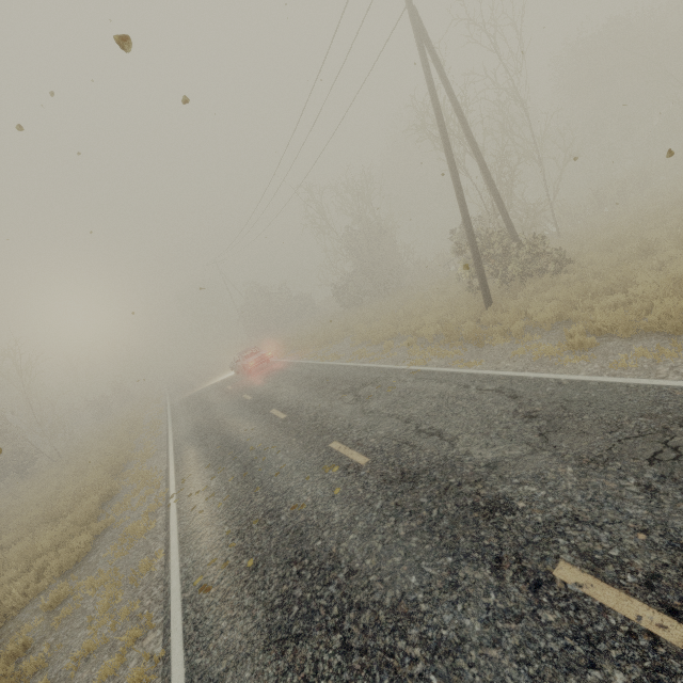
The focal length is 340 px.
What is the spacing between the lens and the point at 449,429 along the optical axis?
243 inches

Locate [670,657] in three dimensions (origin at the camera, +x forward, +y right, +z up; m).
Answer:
(2.37, 2.28, -2.19)

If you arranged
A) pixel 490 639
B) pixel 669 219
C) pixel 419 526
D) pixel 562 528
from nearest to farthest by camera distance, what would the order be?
1. pixel 490 639
2. pixel 562 528
3. pixel 419 526
4. pixel 669 219

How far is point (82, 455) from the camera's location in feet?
71.1

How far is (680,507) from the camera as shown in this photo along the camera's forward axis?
325 centimetres

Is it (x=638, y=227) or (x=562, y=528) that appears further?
(x=638, y=227)

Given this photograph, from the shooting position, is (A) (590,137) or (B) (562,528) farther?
(A) (590,137)

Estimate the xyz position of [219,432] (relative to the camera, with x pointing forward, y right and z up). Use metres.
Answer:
(12.49, -4.47, -3.34)

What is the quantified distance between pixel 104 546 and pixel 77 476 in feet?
32.5

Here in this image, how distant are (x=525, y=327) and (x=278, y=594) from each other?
353 inches

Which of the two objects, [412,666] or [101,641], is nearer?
[412,666]

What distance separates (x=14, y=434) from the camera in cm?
2342

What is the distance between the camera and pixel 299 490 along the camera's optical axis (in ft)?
21.2

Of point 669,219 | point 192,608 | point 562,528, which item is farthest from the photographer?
point 669,219

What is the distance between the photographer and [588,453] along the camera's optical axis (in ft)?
14.2

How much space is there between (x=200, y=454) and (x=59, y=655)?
5909 mm

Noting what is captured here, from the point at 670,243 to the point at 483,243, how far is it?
574 cm

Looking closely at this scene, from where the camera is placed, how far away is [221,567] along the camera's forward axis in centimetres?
545

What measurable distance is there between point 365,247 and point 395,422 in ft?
71.5

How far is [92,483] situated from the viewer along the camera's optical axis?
41.9 ft

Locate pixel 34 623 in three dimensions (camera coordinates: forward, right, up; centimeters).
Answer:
(671, -603, -555)
